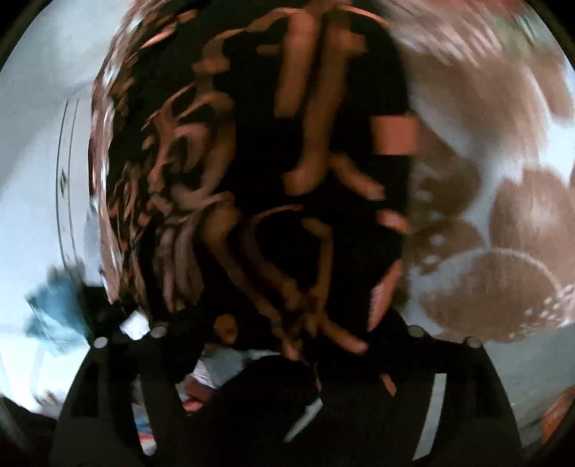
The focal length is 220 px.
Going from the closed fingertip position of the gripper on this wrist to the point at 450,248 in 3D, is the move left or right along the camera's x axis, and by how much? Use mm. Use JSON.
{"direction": "right", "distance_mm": 94}

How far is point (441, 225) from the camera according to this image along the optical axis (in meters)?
0.10

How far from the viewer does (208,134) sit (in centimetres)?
16.3

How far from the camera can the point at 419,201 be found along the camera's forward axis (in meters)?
0.11

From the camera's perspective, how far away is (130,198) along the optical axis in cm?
29.9

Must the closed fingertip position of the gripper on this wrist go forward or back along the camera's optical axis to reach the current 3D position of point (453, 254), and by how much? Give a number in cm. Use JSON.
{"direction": "back", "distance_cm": 2.7}

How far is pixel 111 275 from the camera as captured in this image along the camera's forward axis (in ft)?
2.09

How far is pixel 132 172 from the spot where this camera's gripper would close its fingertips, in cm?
33.7

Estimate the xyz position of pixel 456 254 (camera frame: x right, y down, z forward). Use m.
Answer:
(0.099, 0.013, 0.101)

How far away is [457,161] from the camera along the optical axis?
90 millimetres

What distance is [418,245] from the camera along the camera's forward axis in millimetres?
114

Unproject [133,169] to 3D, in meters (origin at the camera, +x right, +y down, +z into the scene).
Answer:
(-0.251, -0.102, 0.286)

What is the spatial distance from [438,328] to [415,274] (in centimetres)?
4.5

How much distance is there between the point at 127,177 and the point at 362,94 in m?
0.39

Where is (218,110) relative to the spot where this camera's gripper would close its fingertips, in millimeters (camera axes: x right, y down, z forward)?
(-57, -136, 25)

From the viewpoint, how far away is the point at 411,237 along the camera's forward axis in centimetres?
11.6

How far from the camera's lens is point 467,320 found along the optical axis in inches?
3.96

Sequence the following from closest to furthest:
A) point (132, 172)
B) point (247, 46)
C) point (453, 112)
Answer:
point (453, 112) < point (247, 46) < point (132, 172)

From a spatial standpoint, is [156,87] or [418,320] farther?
[156,87]

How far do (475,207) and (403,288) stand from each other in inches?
2.68

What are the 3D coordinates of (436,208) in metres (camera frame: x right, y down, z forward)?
(0.085, -0.013, 0.105)

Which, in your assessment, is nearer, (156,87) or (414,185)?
(414,185)

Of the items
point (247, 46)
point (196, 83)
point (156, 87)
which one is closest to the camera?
point (247, 46)

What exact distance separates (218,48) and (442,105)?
196 mm

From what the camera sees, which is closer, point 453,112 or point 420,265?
point 453,112

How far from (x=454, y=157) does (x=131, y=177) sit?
1.351 feet
